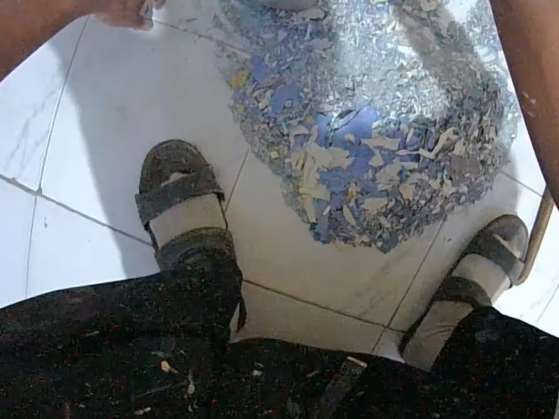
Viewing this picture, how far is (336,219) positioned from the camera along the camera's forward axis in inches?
20.29

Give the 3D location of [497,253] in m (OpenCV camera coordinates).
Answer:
(0.326, 0.066, 0.510)

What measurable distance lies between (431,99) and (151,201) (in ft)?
1.267

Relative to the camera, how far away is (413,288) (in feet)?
1.806

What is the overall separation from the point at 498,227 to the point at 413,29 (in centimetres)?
31.6

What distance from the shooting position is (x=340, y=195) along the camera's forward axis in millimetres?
501

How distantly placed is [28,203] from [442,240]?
642 mm

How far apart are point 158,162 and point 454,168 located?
39.5cm

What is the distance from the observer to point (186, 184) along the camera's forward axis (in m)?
0.485

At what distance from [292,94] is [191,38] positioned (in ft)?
0.519

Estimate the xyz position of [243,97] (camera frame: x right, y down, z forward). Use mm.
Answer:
(-47, -143, 479)

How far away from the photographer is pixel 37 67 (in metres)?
0.460

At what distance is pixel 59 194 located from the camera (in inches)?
20.13

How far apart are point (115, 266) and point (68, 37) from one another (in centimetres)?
34.3

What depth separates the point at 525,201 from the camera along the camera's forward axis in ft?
1.691

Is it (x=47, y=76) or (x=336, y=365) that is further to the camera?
(x=47, y=76)

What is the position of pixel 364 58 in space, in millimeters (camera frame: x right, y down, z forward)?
(105, -193, 456)

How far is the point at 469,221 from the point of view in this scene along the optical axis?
1.693 feet

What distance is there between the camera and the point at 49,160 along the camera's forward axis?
500 mm
